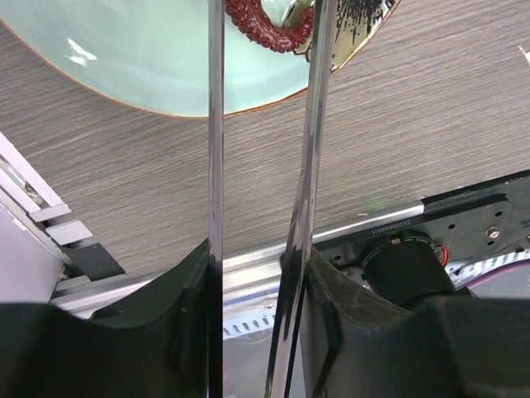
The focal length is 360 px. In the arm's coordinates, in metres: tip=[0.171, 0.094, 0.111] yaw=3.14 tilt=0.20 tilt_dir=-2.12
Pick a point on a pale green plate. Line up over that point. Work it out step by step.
Pale green plate: pixel (127, 45)
Going straight down, the gripper lands at: (241, 126)
Offset right in the image ≈ -0.055 m
Offset up in the image ≈ 0.057 m
Image right, in the arm's axes = (cos(yaw), sin(yaw)) = (cos(3.14), sin(3.14)) = (-1.000, 0.002)
Image up, in the arm's axes = (-sin(yaw), cos(yaw)) = (-0.002, -1.000)
Move = offset right · image right + offset up · image up = -0.055 · (-1.000, 0.002) + 0.057 · (-0.002, -1.000) = (0.055, -0.057) m
Target = tip + move = (0.171, 0.094) + (0.055, -0.057) = (0.226, 0.037) m
Length of the move = √(0.055² + (-0.057)²) = 0.079 m
Lined up to begin with (within 0.02 m)? 0.079 ≥ 0.02, so no
